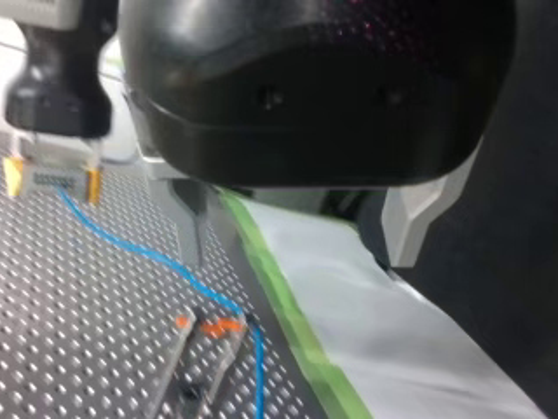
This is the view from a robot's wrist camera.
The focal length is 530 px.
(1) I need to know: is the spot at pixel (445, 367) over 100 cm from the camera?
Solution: nope
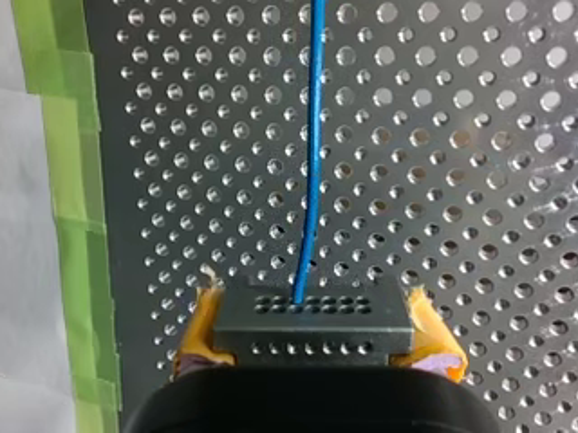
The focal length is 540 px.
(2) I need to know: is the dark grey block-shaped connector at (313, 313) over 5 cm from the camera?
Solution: yep
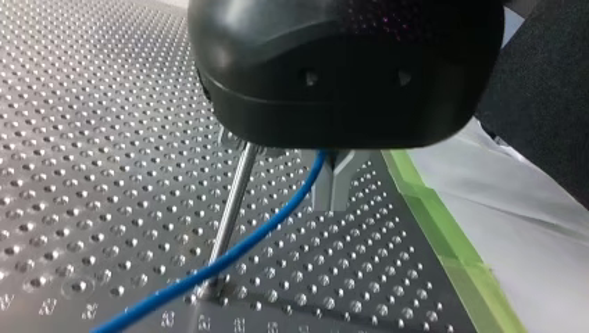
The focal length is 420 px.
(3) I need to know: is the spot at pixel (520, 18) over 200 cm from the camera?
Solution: nope
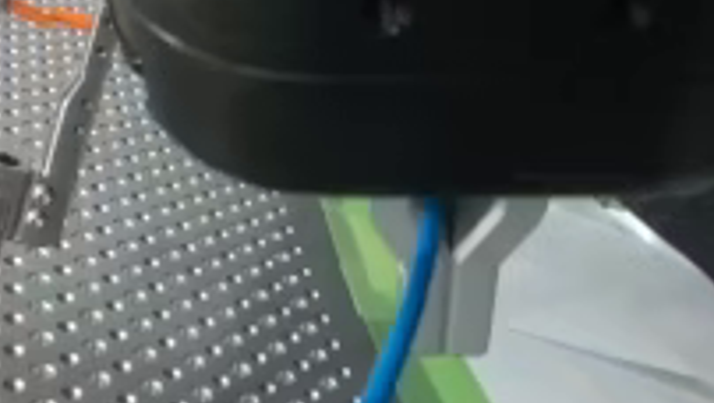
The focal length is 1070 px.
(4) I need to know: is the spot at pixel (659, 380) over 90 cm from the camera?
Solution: nope
